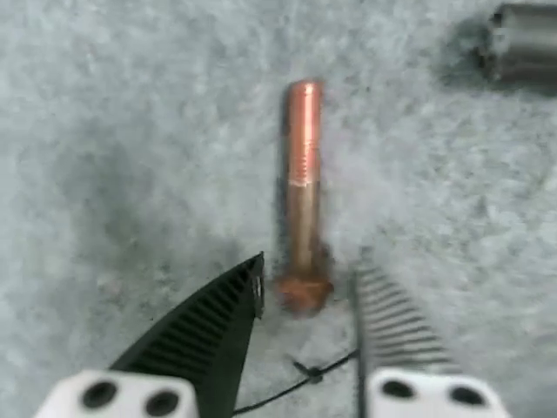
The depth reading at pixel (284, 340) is 170 millimeters.
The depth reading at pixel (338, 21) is 120 millimeters.
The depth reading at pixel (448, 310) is 144 millimeters.
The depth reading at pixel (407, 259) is 141 millimeters.
